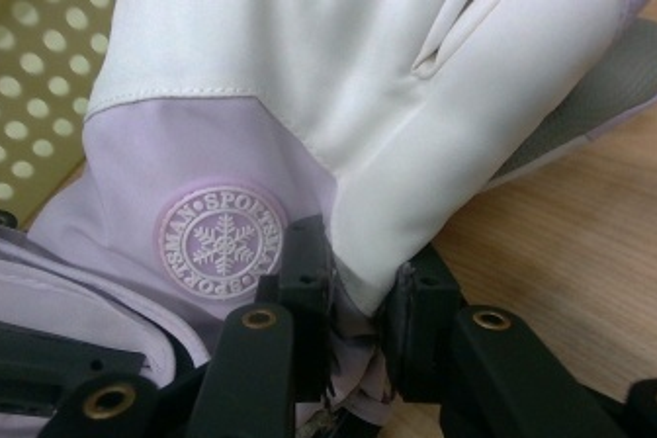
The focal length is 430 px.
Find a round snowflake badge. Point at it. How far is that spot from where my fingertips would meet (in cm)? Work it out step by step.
Where the fingertips would meet: at (341, 259), depth ≈ 11.2 cm
Round snowflake badge: at (221, 229), depth ≈ 8.6 cm
Ahead = object depth - fingertip depth = 8.6 - 11.2 = -2.6 cm
Right of the fingertips ≈ -2.6 cm
Down from the fingertips ≈ -0.7 cm
Total distance = √(ahead² + right² + down²) = √((-2.6)² + (-2.6)² + (-0.7)²) = 3.7 cm
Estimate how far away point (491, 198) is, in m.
0.151
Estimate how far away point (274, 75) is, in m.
0.080
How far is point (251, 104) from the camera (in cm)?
7.9
